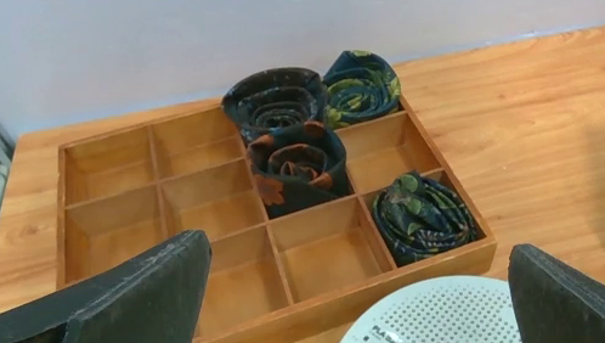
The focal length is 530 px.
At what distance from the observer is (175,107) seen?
0.650m

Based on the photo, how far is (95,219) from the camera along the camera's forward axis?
1.667 feet

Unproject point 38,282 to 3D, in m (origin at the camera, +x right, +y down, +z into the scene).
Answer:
(-0.238, 0.101, 0.499)

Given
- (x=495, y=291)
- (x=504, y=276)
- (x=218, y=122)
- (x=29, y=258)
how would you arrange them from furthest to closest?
1. (x=218, y=122)
2. (x=29, y=258)
3. (x=504, y=276)
4. (x=495, y=291)

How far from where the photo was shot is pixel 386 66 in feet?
1.814

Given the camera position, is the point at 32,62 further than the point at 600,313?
Yes

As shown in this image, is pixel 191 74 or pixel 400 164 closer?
pixel 400 164

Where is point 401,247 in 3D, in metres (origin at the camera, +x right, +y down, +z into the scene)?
(0.080, 0.061, 0.413)

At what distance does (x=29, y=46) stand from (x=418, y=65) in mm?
434

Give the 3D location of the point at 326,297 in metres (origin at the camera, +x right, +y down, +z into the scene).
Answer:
(0.019, 0.096, 0.397)

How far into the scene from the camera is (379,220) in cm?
43.2

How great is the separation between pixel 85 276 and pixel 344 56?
0.328 meters

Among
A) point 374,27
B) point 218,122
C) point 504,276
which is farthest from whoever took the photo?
point 374,27

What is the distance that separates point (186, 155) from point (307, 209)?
0.186 m

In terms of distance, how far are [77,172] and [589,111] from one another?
55.5 centimetres

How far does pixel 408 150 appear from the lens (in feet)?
1.782

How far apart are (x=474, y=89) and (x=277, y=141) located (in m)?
0.265

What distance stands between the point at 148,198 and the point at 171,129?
0.303ft

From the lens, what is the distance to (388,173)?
53.3cm

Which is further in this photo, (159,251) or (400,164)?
(400,164)

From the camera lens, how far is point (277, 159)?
0.491 m

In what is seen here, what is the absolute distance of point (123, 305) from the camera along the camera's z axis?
10.2 centimetres

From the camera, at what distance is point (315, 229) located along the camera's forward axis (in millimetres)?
475
